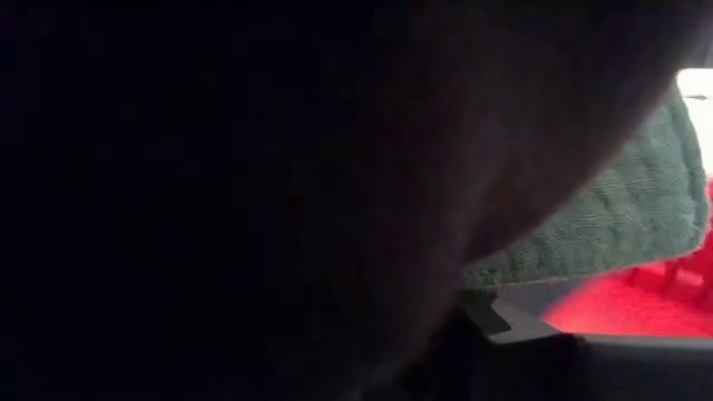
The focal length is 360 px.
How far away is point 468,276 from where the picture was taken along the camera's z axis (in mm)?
78

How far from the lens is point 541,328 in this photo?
0.204ft

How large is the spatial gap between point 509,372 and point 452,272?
0.020 metres

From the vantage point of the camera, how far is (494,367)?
6.1cm

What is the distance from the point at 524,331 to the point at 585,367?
2.0 centimetres

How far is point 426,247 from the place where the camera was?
0.215 ft

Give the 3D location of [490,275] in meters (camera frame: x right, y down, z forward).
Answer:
(0.029, 0.016, 0.079)

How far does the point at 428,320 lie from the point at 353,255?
0.021 m

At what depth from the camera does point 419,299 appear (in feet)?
0.219

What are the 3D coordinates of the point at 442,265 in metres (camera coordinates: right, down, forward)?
(0.016, 0.012, 0.068)

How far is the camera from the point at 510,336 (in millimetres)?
59

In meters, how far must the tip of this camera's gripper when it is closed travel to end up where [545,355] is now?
0.063

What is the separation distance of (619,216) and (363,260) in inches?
2.80

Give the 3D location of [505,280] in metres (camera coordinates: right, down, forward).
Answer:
(0.033, 0.017, 0.081)

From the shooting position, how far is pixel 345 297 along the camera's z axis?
0.201 feet

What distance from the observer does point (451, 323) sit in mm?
72

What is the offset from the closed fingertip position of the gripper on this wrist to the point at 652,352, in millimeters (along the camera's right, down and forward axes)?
(18, -4, -74)

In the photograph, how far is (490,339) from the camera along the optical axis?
0.062 metres

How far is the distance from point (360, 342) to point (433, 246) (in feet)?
0.070
